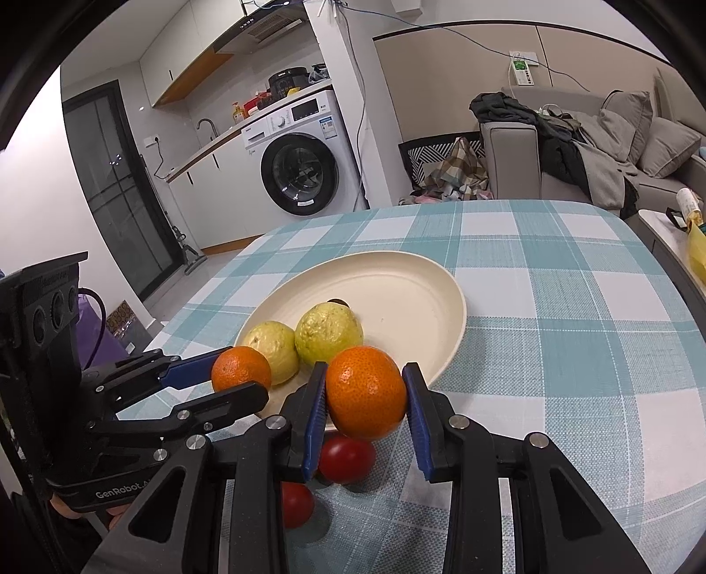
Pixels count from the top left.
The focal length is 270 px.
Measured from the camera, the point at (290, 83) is 1.237 metres away.
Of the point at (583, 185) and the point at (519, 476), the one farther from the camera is the point at (583, 185).
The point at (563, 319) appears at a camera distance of 0.181 metres.
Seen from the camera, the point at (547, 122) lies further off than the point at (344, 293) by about 0.437 metres.
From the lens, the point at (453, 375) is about 0.177 metres away.
